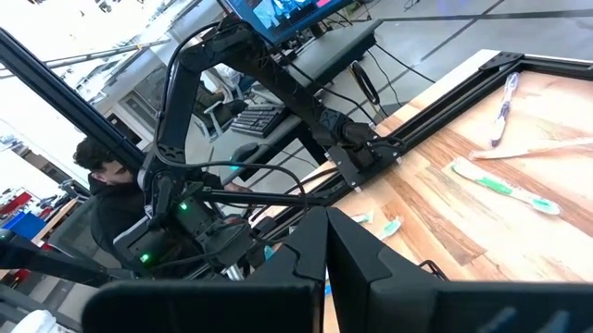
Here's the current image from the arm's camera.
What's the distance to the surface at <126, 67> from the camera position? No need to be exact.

~443 cm

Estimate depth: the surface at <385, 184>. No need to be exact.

~62 cm

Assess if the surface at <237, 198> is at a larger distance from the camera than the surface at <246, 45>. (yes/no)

Yes

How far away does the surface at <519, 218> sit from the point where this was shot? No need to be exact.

~40 cm

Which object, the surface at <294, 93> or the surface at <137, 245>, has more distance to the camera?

The surface at <294, 93>

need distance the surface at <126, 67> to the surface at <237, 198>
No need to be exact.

~475 cm

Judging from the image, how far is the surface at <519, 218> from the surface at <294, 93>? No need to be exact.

~40 cm

